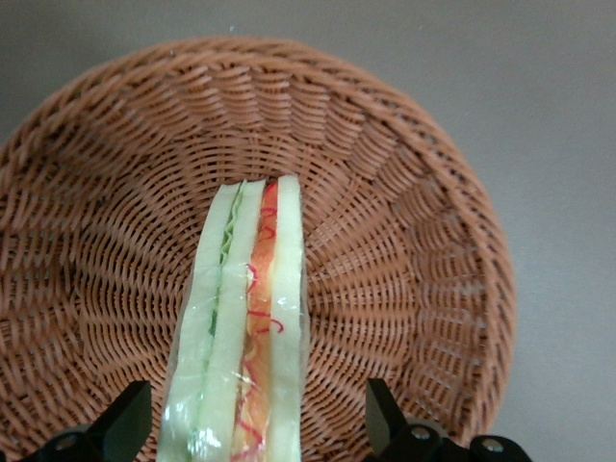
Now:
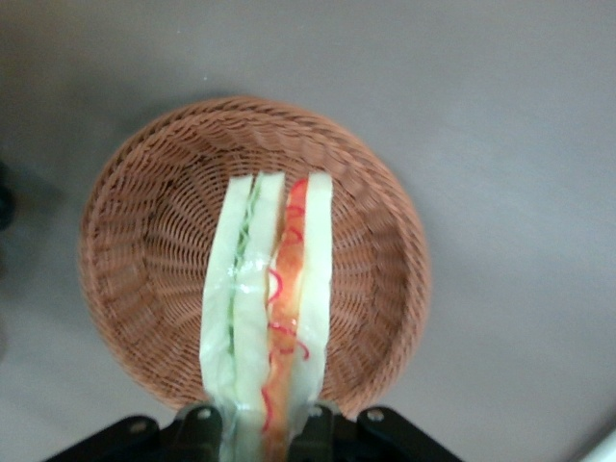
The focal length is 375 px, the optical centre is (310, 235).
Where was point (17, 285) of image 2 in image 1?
out of view
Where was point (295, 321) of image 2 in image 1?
moved
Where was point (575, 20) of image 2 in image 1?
out of view
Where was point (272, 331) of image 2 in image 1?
moved
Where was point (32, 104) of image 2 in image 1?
out of view
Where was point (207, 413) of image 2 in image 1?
on the gripper
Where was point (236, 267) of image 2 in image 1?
moved
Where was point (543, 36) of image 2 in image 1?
out of view
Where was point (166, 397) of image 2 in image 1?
out of view
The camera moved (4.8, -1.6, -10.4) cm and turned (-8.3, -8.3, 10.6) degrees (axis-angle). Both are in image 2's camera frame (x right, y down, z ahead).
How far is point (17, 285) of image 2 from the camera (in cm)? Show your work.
Match in image 1: out of view, so can't triangulate
Depth ≈ 39.1 cm
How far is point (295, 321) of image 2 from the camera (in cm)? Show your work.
Match in image 1: it moved, so can't triangulate
Depth ≈ 11.6 cm
